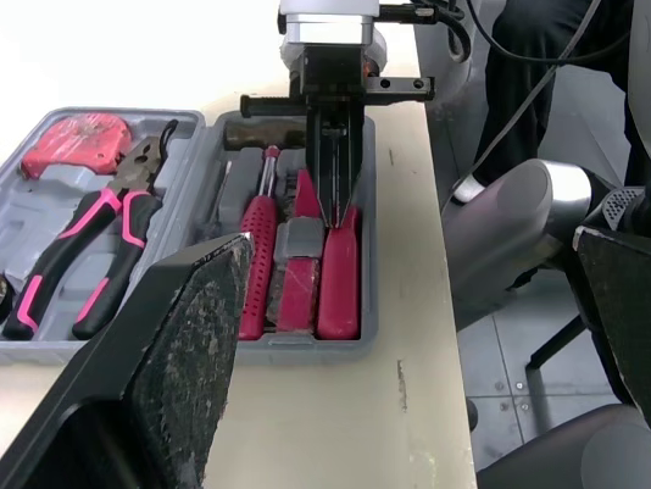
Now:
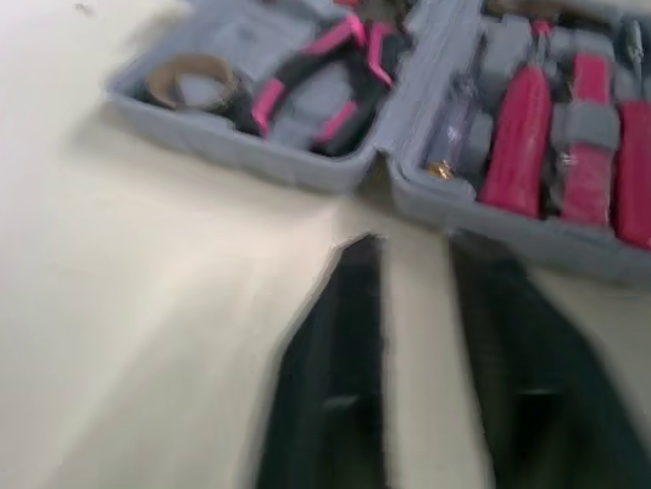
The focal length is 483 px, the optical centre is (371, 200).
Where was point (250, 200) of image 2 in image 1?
[28, 391]
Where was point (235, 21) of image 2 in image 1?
[1, 218]
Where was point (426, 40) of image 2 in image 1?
[168, 198]
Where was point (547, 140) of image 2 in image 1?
[272, 261]
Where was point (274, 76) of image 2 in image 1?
[36, 270]
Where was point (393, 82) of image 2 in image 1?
[145, 244]
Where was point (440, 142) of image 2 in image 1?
hidden
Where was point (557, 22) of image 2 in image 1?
[285, 145]
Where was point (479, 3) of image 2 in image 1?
[217, 143]
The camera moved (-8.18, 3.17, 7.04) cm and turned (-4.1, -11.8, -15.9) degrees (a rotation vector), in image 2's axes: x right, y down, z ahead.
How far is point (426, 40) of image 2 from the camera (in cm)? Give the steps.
Same point in image 1: (168, 198)
Lens distortion: small
Without the rotation = (168, 198) rotated by (4.1, 11.8, 15.9) degrees = (287, 125)
Shift in x = 287 − 426 = -139 px
Pixels from centre = 287 − 371 = -84 px
Depth = (focal length × move right − pixels from centre × move ahead) ÷ shift = (483 × (-8.18) − (-84) × 7.04) ÷ (-139) = (-3950.94 − (-591.36)) ÷ (-139) = -3359.58 ÷ (-139) = 24.2 cm
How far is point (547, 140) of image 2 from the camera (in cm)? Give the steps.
Same point in image 1: (272, 261)
Lens distortion: small
Without the rotation = (272, 261) rotated by (4.1, 11.8, 15.9) degrees = (364, 210)
Shift in x = 364 − 547 = -183 px
Pixels from centre = 364 − 371 = -7 px
Depth = (focal length × move right − pixels from centre × move ahead) ÷ shift = (483 × (-8.18) − (-7) × 7.04) ÷ (-183) = (-3950.94 − (-49.28)) ÷ (-183) = -3901.66 ÷ (-183) = 21.3 cm
